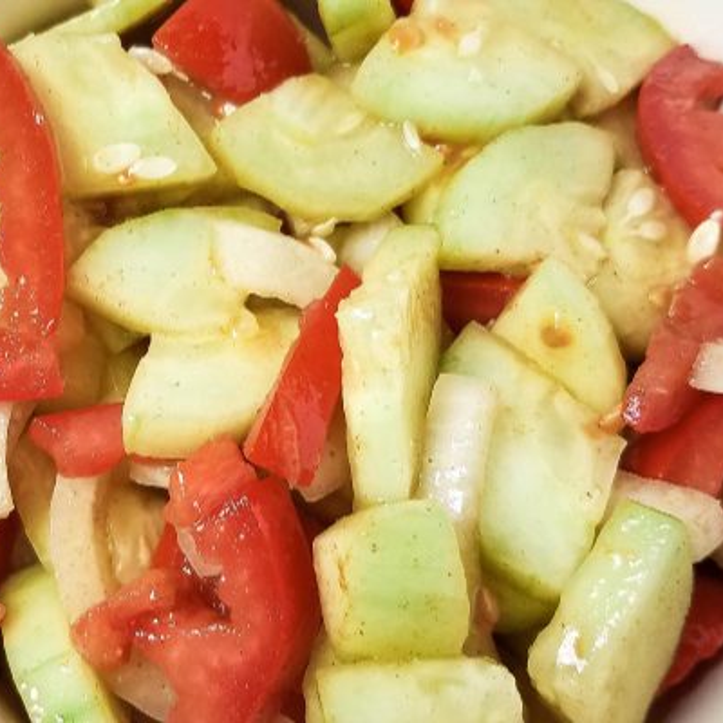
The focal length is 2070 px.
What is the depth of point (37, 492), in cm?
27.9
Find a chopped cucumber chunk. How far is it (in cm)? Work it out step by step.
Position in the image: (534, 476)
Endpoints: (505, 342), (552, 602)
Size in the image = sqrt((552 - 505)^2 + (602 - 342)^2) = 264 px
True size: about 3.4 cm
Depth = focal length * true size / size in the image = 2070 * 3.4 / 264 = 26.7 cm
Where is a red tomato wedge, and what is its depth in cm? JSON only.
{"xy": [22, 246], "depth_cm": 26.9}
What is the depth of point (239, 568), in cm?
25.8
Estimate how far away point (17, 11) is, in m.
0.30
